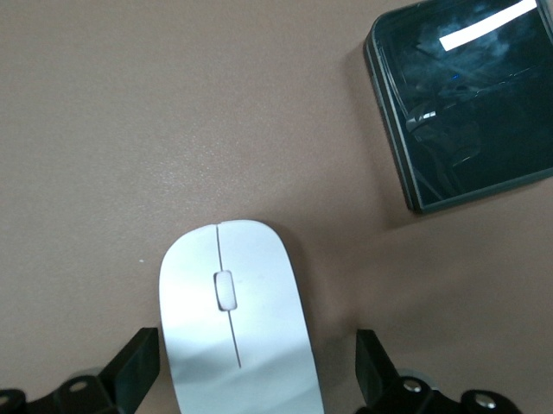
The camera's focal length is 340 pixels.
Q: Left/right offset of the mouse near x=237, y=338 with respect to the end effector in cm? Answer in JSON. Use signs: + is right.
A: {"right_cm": -0.7}
